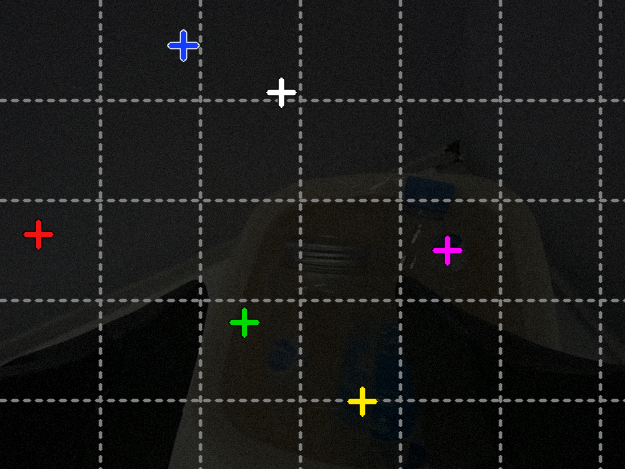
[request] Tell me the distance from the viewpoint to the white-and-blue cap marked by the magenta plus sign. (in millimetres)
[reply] 267 mm
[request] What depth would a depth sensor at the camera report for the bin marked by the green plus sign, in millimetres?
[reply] 268 mm
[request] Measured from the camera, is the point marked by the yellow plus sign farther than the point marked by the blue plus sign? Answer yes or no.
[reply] no
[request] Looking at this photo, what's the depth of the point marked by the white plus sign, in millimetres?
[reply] 483 mm
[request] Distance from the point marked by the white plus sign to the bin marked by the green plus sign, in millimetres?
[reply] 323 mm
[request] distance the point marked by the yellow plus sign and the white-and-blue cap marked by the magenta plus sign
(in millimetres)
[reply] 115 mm
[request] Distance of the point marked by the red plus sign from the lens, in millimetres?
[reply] 525 mm
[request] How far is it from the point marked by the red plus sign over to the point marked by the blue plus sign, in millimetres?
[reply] 333 mm
